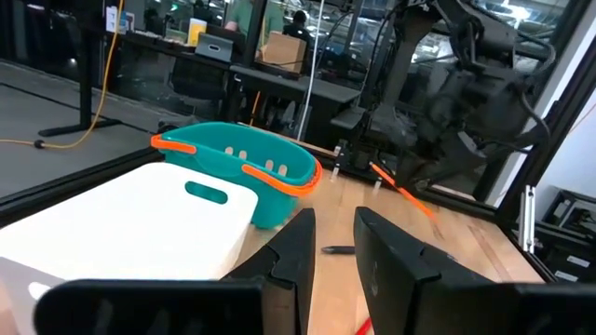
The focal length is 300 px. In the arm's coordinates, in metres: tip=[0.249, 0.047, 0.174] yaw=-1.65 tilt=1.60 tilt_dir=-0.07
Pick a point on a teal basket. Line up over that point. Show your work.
Teal basket: pixel (251, 167)
Going straight down, the gripper lands: below the picture
Offset right in the picture ≈ -0.051 m
Offset up in the picture ≈ 0.271 m
Picture right, in the arm's axes = (cos(yaw), sin(yaw)) = (cos(-1.65), sin(-1.65)) = (-0.079, -0.997)
Picture up, in the arm's axes = (-sin(yaw), cos(yaw)) = (0.997, -0.079)
Move = offset right × picture right + offset up × picture up = -0.051 × (-0.079, -0.997) + 0.271 × (0.997, -0.079) = (0.274, 0.029) m
New position = tip + move = (0.249, 0.047) + (0.274, 0.029) = (0.523, 0.076) m
Distance to move = √(0.274² + 0.029²) = 0.276 m
Lined up before the move (within 0.02 m)? 0.276 ≥ 0.02, so no
